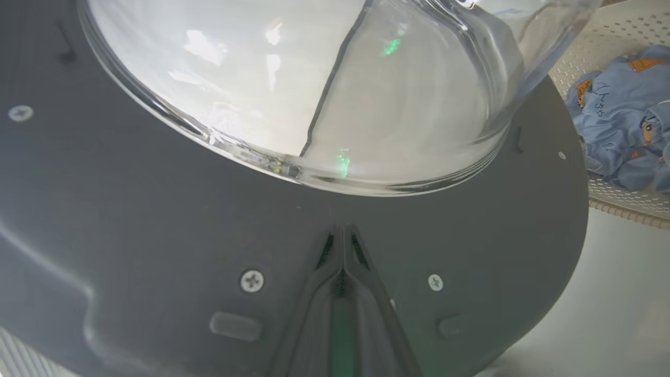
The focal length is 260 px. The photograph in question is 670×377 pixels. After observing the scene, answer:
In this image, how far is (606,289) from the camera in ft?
1.226

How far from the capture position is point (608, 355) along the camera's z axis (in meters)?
0.356

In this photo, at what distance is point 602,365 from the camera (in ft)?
1.182

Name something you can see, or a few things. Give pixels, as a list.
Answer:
- glass bowl (313,78)

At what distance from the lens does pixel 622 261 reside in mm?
360

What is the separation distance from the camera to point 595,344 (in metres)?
0.374

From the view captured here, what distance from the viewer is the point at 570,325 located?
1.357 ft

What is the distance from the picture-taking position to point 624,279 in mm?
355
